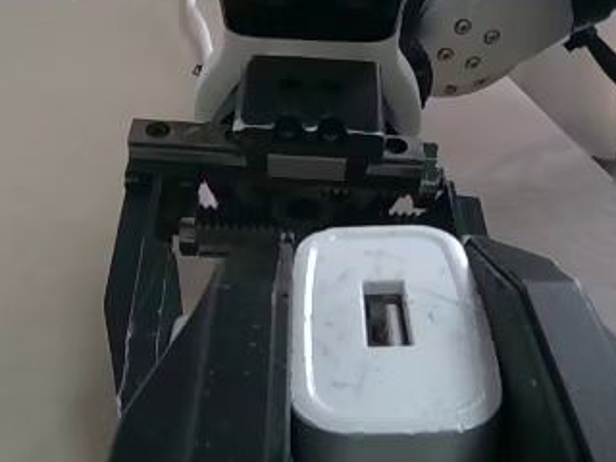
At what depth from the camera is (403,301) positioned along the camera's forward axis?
0.292 ft

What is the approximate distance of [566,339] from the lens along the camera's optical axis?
73 mm

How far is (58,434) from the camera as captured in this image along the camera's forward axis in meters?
0.183

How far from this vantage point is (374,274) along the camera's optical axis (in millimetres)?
92

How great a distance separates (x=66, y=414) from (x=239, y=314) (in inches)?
5.00

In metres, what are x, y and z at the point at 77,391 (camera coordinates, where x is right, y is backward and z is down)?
(-0.059, -0.196, 0.041)

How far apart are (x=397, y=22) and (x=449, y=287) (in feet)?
0.327

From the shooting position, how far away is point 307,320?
8.5cm

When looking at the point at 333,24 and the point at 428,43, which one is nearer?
the point at 333,24

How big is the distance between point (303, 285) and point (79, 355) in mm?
136

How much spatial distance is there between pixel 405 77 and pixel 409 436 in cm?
13.6

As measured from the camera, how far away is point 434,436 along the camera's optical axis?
0.073 m

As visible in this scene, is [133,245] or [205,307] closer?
[205,307]

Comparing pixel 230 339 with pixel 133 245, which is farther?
pixel 133 245

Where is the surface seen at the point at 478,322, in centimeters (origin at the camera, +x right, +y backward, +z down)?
(1.9, -8.4, 1.0)

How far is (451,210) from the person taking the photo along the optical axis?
186mm

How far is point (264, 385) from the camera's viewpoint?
70 mm

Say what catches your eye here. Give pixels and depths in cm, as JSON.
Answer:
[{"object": "white charger", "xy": [384, 376], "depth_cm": 7.8}]
